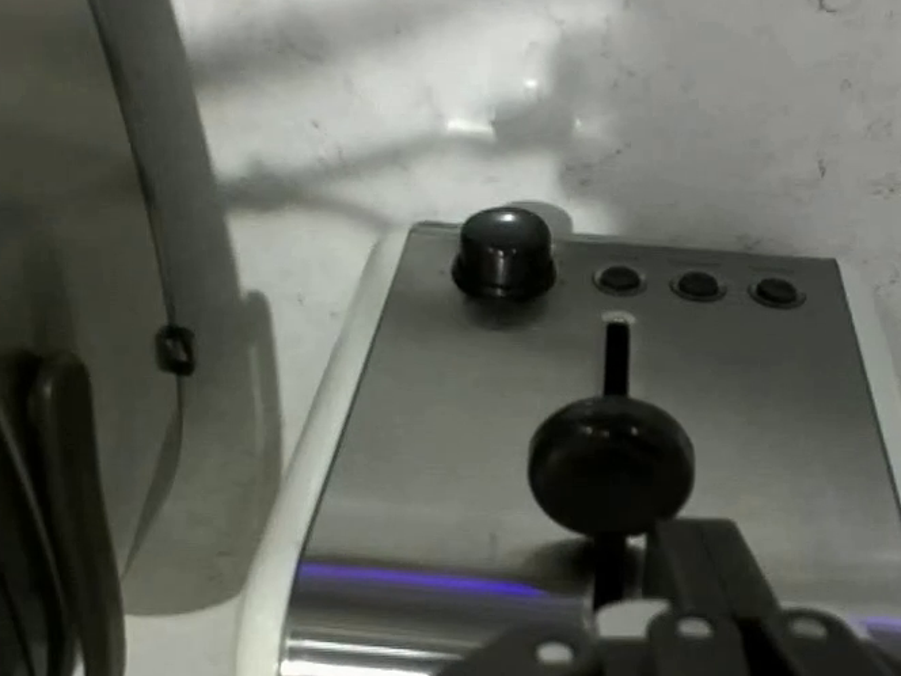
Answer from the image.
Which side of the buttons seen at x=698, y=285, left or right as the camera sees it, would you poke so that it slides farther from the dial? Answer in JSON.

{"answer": "left"}

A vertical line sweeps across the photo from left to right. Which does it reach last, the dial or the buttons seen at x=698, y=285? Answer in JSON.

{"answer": "the buttons"}

